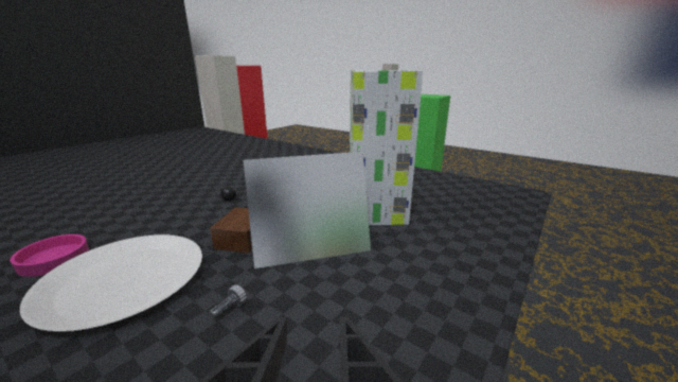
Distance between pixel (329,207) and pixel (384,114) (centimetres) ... 14
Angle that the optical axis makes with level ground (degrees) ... 22
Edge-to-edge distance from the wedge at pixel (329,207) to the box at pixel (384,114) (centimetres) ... 3
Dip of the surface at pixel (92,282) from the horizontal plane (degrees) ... 0
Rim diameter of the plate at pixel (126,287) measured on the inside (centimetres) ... 15
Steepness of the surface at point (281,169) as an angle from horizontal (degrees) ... 71
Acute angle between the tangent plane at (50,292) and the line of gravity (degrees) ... 66
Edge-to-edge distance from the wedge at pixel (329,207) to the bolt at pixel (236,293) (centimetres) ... 5
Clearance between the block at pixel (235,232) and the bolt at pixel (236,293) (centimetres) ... 8
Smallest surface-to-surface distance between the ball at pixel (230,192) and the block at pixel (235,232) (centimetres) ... 9
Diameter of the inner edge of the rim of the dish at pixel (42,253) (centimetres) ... 6
